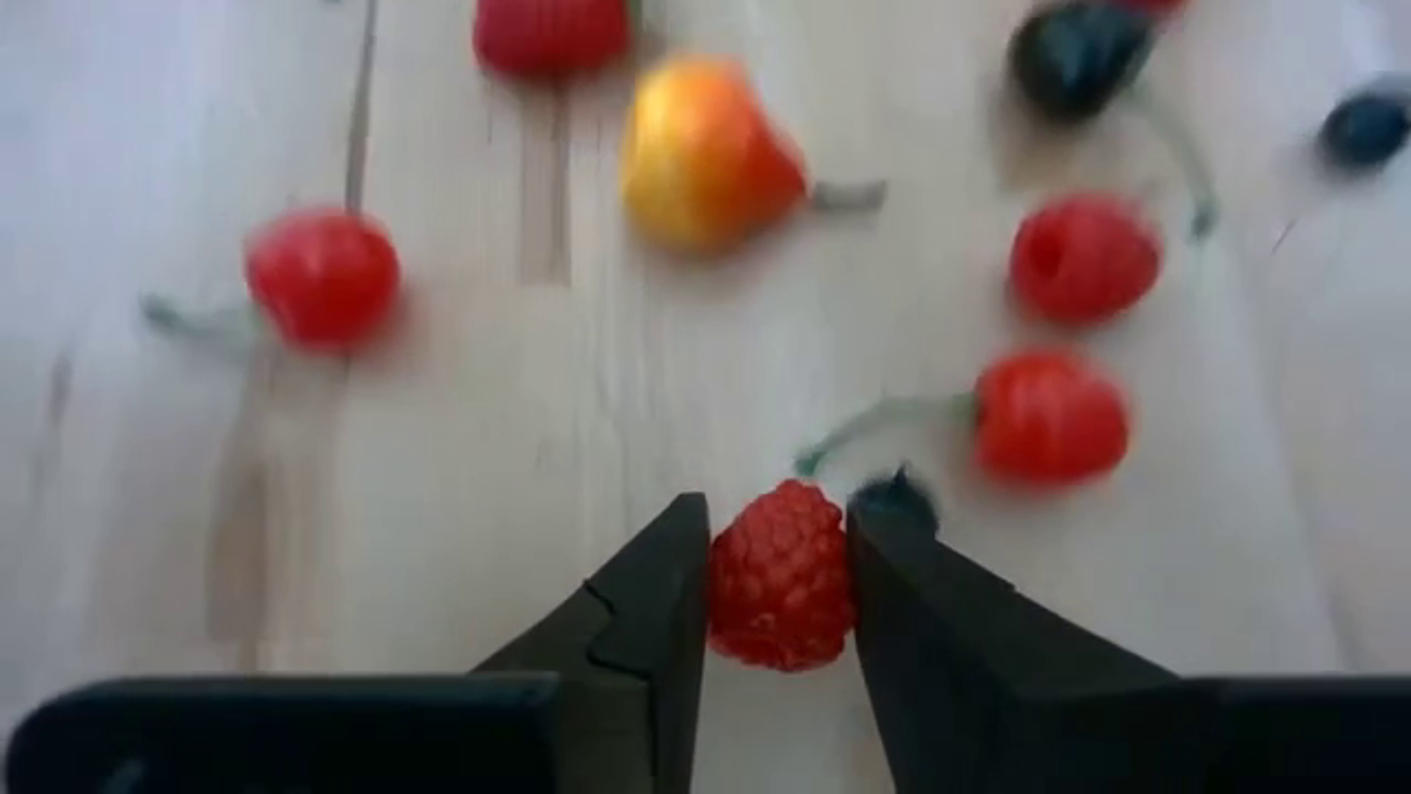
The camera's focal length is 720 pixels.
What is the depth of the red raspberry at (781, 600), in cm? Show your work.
Physical size ≈ 2.5 cm
Opposite edges: (781, 484), (781, 671)
Size in the image = 671 − 484 = 187 px
Distance = focal length × physical size / size in the image = 720 × 2.5 / 187 = 9.6 cm
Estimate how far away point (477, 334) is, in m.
0.132
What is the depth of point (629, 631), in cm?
6.5
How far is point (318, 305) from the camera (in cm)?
12.0
